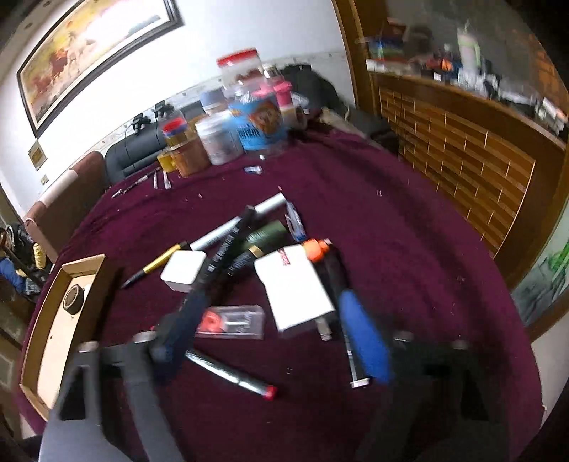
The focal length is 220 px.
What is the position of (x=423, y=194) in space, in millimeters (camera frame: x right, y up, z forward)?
(183, 47, 218)

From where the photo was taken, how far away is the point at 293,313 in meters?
0.158

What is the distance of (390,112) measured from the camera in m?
0.918

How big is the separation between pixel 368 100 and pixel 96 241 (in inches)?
63.18

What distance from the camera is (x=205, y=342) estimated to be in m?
0.183

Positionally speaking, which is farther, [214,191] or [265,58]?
[265,58]

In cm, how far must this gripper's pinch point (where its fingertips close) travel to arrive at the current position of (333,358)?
7.9

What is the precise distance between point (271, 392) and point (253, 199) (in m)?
0.264

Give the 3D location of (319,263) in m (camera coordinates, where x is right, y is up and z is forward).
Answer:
(0.045, -0.029, 0.209)

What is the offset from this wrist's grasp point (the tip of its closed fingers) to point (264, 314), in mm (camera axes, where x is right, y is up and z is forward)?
(-10, -38, 62)

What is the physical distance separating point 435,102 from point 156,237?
39.06 inches

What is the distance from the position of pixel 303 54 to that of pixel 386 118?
0.845 metres

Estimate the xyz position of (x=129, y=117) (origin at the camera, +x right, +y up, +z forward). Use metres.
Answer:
(-1.171, 0.945, 1.317)

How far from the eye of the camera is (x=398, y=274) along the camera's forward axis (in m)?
0.182

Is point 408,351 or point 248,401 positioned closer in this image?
point 408,351

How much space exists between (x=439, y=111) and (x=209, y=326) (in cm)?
95.8

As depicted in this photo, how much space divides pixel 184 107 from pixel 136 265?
1448 mm

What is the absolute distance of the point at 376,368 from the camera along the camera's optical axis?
62 mm

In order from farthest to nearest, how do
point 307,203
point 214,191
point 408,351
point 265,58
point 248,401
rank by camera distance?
point 265,58
point 214,191
point 307,203
point 248,401
point 408,351

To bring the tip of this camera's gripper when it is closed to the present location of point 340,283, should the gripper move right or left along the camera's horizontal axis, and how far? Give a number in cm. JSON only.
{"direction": "right", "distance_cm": 5.8}

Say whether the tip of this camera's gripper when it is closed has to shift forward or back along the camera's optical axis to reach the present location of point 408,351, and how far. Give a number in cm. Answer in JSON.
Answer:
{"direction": "back", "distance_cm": 7.3}

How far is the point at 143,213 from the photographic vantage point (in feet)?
1.346

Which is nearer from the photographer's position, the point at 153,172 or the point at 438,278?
the point at 438,278

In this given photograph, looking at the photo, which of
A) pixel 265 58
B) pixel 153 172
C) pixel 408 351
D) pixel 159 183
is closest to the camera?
pixel 408 351

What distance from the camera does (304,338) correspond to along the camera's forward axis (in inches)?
6.54

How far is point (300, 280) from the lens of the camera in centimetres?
17.9

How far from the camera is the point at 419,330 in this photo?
0.138 meters
